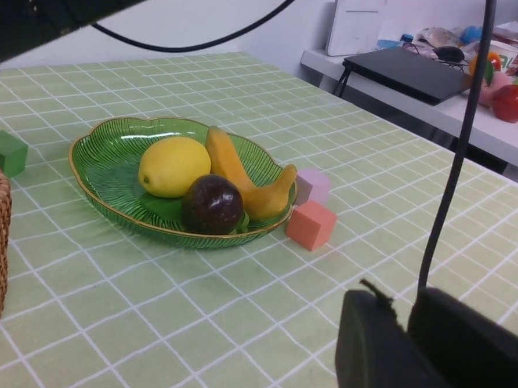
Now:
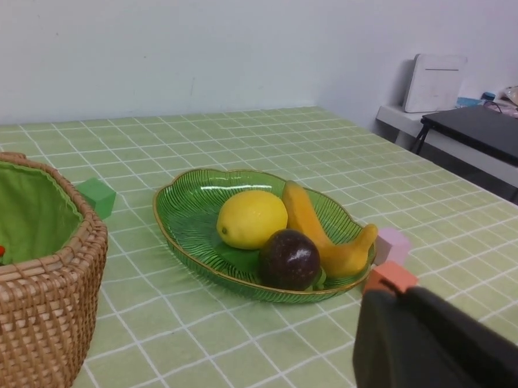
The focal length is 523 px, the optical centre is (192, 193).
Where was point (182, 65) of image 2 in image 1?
hidden
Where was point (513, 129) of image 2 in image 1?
[429, 69]
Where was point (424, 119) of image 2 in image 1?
[345, 61]
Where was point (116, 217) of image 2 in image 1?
[30, 172]
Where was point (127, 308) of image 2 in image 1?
[45, 265]
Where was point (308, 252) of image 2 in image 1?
[230, 196]
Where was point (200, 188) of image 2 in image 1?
[120, 138]
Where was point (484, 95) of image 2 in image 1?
[403, 37]
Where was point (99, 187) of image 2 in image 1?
[8, 140]
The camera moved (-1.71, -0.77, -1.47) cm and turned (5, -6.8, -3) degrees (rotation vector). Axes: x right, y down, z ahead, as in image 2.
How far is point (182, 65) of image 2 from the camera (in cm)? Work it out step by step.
In image 1: hidden, so can't triangulate
Depth by eye ≈ 87.1 cm
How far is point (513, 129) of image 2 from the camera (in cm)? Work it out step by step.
In image 1: (429, 69)
Lens distortion: small
Without the rotation = (429, 69) rotated by (-5, 6.8, 3) degrees = (509, 125)
Shift in x = 509 − 513 = -4 px, too small to triangulate
Depth by eye ≈ 124.5 cm
